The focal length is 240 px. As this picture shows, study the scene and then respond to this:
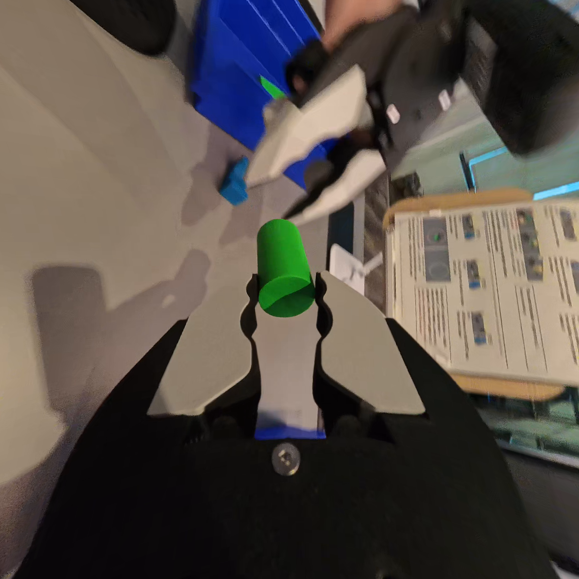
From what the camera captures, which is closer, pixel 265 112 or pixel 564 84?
pixel 564 84

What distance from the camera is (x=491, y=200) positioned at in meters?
0.418

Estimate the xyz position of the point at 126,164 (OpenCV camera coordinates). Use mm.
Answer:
(-177, -136, 264)

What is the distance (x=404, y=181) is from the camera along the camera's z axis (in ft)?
12.202

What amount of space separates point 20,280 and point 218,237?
0.197 m

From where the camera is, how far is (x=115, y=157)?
0.256 m

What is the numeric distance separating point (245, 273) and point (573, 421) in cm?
683.1

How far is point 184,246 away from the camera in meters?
0.301

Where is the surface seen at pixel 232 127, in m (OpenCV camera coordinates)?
(-0.083, -0.236, 0.353)

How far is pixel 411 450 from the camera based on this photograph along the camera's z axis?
5.5cm

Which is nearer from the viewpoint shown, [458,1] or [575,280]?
[458,1]

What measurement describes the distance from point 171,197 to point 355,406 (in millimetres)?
316

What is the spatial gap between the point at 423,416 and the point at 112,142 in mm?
348

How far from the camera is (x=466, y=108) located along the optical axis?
2594 millimetres

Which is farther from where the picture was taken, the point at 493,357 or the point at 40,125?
the point at 493,357

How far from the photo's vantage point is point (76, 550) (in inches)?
1.54

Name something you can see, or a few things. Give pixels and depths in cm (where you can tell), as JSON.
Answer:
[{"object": "blue bin", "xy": [238, 62]}, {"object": "clipboard", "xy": [469, 282], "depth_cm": 39.4}, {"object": "green cylinder block", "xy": [283, 269], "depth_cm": 12.4}, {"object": "small blue block", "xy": [235, 185], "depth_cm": 33.5}, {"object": "grey table", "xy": [94, 188], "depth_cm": 24.0}]

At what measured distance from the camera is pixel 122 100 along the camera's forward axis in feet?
0.878
